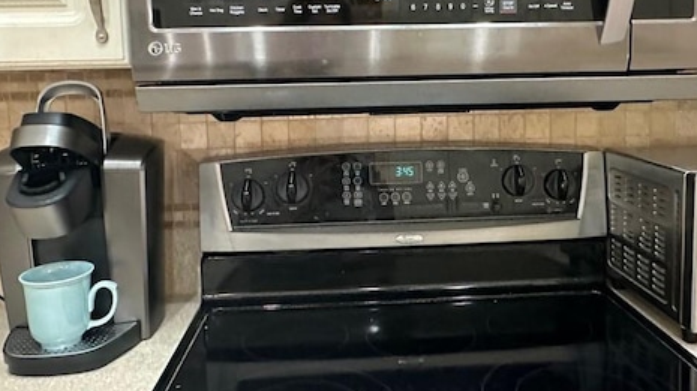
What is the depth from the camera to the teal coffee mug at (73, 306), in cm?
93.5
